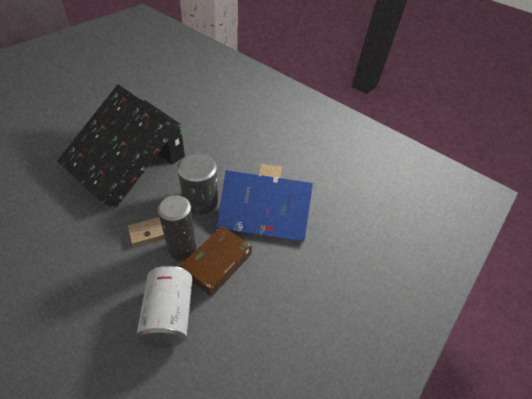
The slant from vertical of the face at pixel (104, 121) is 59 degrees.
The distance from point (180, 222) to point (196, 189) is 11.4 cm.
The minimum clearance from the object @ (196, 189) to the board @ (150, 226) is 4.5 cm.
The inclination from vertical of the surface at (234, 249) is 90 degrees.
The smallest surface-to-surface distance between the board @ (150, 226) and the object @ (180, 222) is 1.3 cm.
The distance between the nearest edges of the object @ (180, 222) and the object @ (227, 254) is 0.9 cm.
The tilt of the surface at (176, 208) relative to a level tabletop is 0 degrees.
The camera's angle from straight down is 40 degrees.
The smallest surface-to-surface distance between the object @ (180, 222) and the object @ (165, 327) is 4.7 cm.
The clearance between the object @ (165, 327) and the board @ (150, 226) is 9.3 cm.
